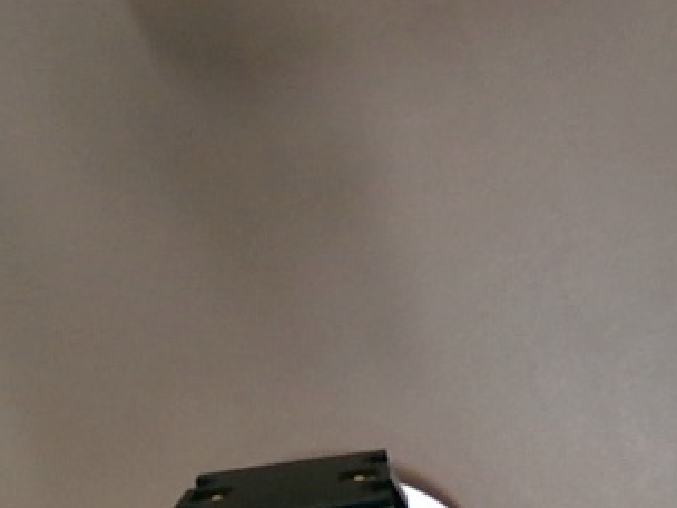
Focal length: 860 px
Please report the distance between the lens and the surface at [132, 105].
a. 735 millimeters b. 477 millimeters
b

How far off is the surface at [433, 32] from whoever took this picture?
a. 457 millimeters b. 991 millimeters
a

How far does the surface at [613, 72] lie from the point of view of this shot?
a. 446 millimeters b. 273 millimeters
a

